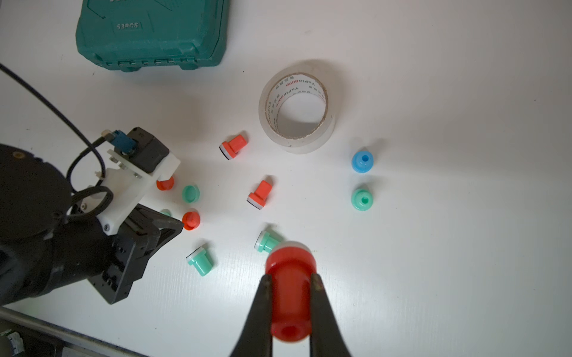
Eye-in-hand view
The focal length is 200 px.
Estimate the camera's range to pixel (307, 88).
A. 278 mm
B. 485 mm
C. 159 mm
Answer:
A.
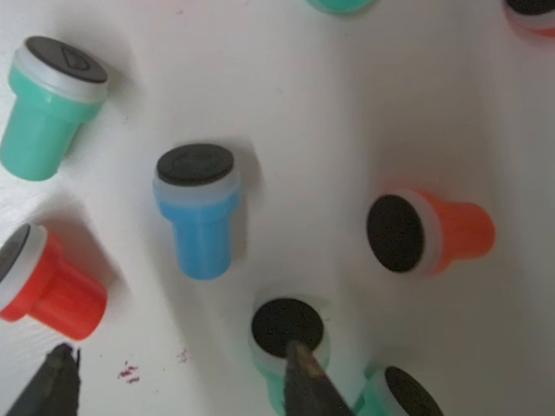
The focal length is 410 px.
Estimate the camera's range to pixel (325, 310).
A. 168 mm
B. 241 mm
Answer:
A.
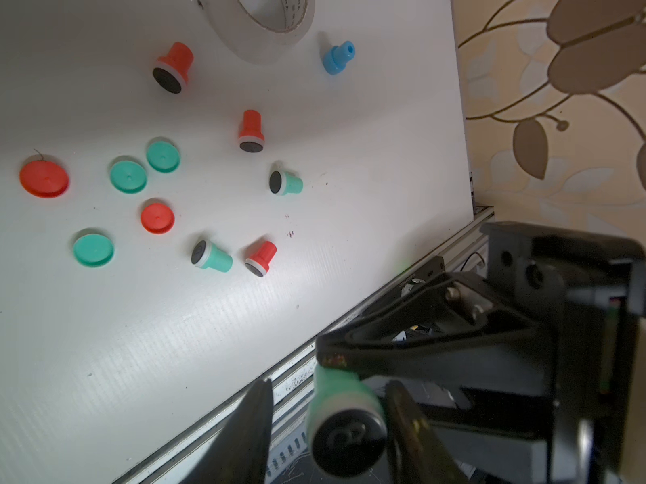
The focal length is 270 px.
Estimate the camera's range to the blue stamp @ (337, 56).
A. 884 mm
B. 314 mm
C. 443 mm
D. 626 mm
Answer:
B.
